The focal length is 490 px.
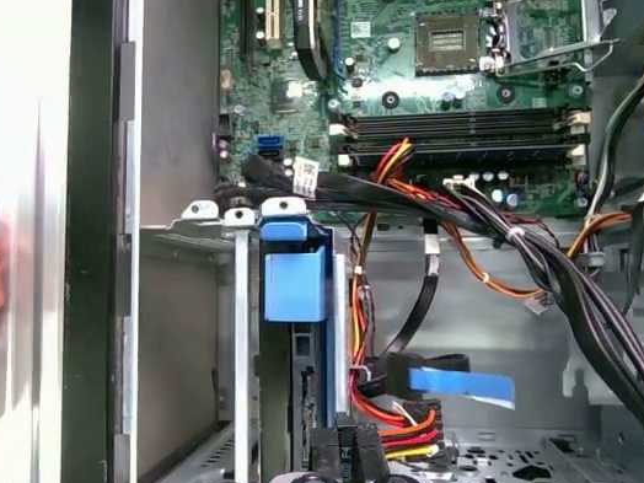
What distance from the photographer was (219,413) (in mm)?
334

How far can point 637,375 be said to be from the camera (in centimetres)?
20.2

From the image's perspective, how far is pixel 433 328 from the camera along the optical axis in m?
0.331

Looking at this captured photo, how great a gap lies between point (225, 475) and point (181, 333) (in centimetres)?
8.6

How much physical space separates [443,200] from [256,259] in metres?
0.121

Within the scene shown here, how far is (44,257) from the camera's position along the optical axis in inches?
14.76

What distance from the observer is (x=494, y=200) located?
0.309 meters

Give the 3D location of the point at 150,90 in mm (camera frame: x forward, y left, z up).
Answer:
(244, 85, 75)

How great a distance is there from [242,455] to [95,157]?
128 millimetres

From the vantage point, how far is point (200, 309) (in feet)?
1.023

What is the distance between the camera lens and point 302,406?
188 millimetres

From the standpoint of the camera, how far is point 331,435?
5.73 inches

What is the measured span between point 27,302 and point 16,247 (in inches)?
1.76

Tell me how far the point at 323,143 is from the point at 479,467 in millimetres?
225

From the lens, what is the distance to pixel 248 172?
295mm

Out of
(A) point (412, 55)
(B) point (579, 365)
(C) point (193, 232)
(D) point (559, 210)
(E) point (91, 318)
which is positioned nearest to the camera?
(E) point (91, 318)

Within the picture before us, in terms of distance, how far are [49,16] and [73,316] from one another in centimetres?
32.4

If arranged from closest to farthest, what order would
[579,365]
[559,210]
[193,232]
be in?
[193,232] → [579,365] → [559,210]

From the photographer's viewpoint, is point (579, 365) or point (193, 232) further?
point (579, 365)

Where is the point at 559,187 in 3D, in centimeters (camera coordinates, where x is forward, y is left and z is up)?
(31.3, -15.2, 3.4)

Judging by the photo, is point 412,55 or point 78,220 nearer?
point 78,220

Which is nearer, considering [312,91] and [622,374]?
[622,374]

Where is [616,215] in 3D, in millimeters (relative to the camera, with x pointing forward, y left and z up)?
(282, -170, 15)
